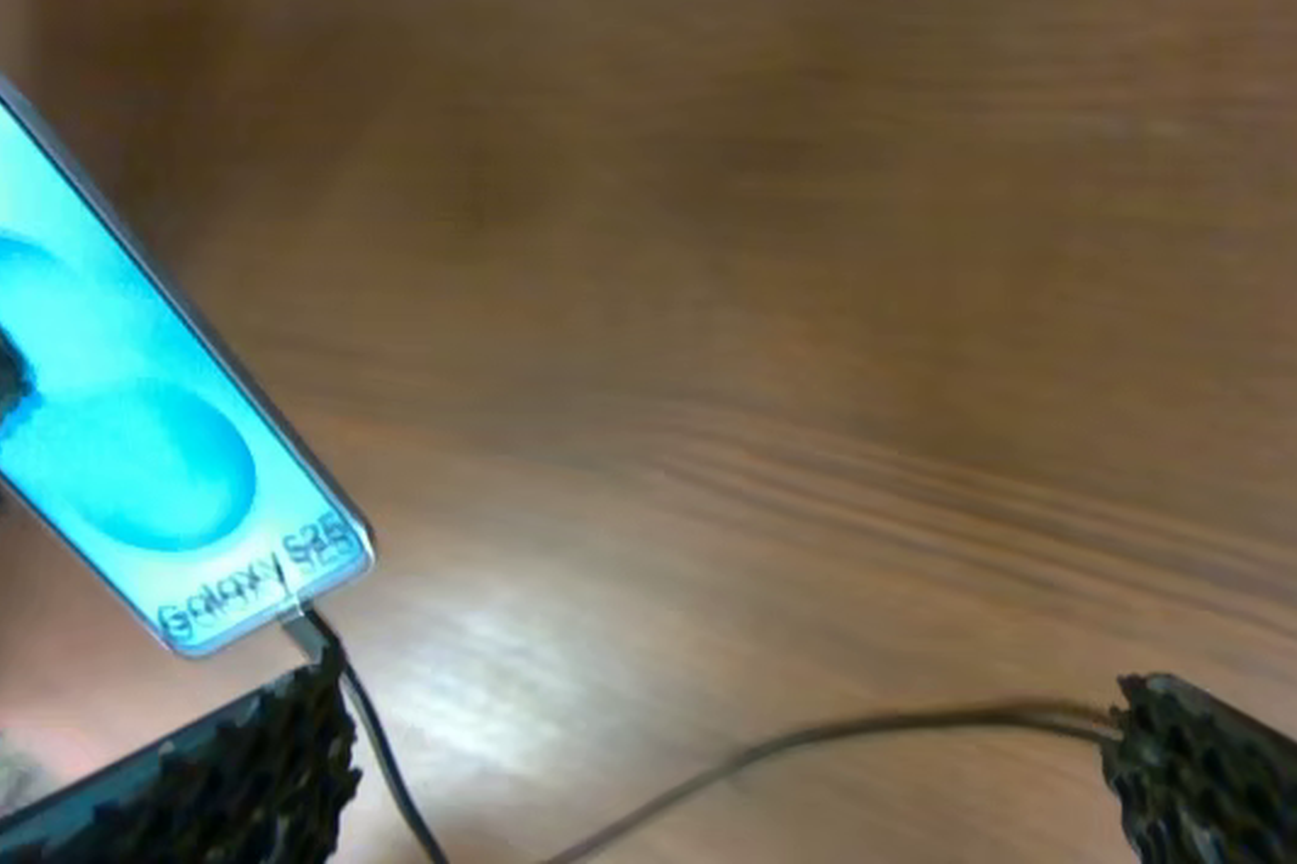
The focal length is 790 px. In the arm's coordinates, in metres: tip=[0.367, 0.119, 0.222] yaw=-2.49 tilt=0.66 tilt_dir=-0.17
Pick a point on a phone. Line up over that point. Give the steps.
Phone: pixel (144, 449)
Spot straight below the gripper: (1022, 535)
Offset right in the image ≈ -0.193 m
Offset up in the image ≈ 0.033 m
Image right, in the arm's axes = (cos(yaw), sin(yaw)) = (cos(-2.49), sin(-2.49)) = (-0.795, -0.606)
Image up, in the arm's axes = (-sin(yaw), cos(yaw)) = (0.606, -0.795)
Move = offset right · image right + offset up · image up = -0.193 · (-0.795, -0.606) + 0.033 · (0.606, -0.795) = (0.173, 0.091) m
Target = tip + move = (0.367, 0.119) + (0.173, 0.091) = (0.540, 0.210) m
Length of the move = √(0.173² + 0.091²) = 0.195 m
Lined up to begin with (within 0.02 m)? 0.195 ≥ 0.02, so no
